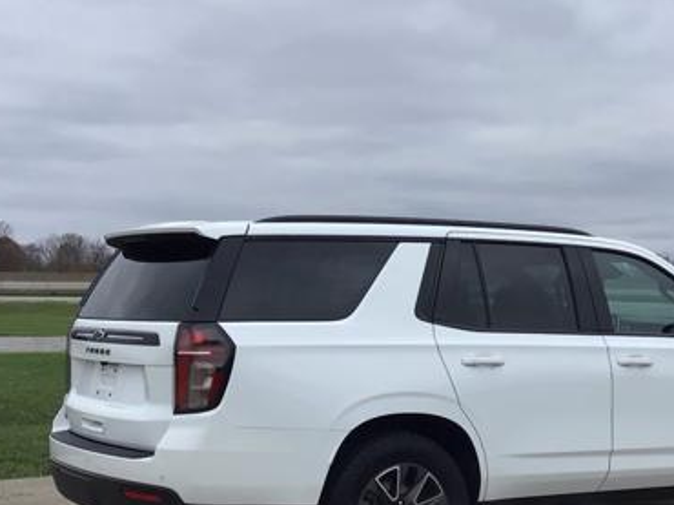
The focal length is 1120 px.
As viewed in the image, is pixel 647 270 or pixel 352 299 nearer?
pixel 352 299

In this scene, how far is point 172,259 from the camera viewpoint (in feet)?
18.3

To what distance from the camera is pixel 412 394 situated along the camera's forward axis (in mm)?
5340

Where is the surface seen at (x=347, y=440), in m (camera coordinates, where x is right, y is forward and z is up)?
(0.05, 5.29, -0.89)

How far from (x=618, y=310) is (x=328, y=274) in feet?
5.84

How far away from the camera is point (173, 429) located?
5.04m

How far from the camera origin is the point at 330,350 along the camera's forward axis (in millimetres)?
5249

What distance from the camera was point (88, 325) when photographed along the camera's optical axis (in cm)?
579

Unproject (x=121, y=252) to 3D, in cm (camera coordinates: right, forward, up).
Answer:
(-114, 600, 0)

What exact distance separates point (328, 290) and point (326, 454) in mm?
806

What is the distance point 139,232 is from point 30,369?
1005cm

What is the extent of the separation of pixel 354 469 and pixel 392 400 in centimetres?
37

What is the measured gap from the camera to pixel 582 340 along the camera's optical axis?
595 centimetres

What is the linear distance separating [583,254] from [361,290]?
148 centimetres

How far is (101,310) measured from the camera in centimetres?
580

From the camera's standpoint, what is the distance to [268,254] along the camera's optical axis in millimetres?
5406

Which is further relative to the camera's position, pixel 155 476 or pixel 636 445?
pixel 636 445

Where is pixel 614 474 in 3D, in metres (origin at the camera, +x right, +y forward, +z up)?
(1.51, 5.93, -1.21)

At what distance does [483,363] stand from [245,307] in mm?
1250

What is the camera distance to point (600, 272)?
6247mm
